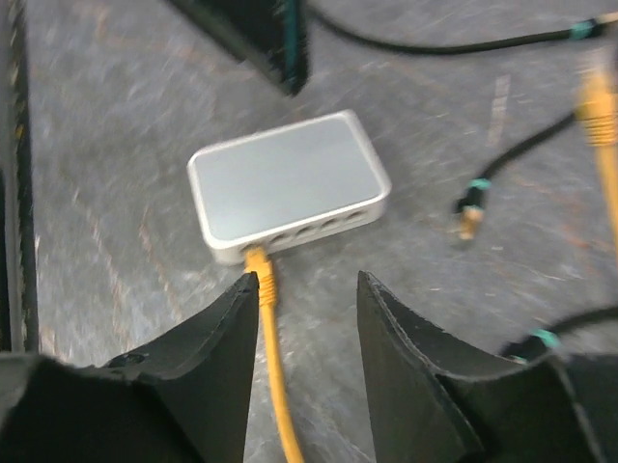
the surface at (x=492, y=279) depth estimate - 0.23 meters
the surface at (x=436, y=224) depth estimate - 0.24 meters
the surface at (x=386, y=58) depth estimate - 0.32 meters
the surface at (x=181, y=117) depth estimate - 0.29 meters
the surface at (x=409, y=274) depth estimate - 0.23 meters
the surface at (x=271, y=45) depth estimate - 0.16 meters
